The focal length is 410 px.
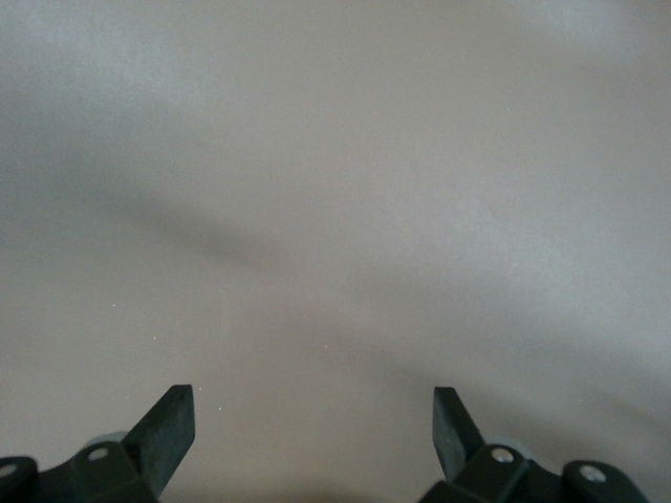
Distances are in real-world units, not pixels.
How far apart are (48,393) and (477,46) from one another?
1.506ft

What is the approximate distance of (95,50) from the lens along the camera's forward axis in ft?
0.98

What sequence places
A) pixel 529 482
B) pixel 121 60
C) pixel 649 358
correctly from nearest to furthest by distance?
pixel 529 482 → pixel 121 60 → pixel 649 358

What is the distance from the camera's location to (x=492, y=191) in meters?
0.35

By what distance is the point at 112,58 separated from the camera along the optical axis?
301mm

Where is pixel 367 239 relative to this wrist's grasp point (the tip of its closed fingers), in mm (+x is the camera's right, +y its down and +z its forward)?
(35, -76, 180)

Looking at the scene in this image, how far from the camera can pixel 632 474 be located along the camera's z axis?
1.365 feet

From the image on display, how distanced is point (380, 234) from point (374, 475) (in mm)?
233

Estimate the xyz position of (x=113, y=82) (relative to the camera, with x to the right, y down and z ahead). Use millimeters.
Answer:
(-170, -131, 304)

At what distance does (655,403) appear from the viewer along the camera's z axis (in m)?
0.40

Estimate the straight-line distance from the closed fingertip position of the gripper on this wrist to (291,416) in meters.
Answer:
0.22

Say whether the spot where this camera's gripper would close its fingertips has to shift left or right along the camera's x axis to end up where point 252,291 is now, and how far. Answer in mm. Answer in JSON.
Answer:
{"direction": "left", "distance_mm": 63}

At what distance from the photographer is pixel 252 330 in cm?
35.0

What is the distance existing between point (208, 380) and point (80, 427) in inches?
4.66

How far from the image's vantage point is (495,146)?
0.34m

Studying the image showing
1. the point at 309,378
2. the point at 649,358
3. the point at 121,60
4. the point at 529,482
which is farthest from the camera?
the point at 649,358

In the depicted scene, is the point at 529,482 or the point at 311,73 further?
the point at 311,73

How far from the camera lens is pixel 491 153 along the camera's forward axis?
34.1 centimetres

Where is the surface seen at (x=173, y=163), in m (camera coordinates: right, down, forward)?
(-0.130, -0.073, 0.319)

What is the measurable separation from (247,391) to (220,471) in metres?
0.08

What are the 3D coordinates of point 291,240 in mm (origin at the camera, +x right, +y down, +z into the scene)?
(-39, -13, 339)

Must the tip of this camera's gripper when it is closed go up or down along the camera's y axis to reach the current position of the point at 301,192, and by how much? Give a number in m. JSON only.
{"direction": "up", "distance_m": 0.114}

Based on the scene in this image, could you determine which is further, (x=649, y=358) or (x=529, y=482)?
(x=649, y=358)

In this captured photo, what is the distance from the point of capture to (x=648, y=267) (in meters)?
0.37

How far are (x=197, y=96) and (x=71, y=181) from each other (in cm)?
11.9

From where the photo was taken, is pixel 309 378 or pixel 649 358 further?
pixel 649 358

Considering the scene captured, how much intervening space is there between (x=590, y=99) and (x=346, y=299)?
0.878 ft
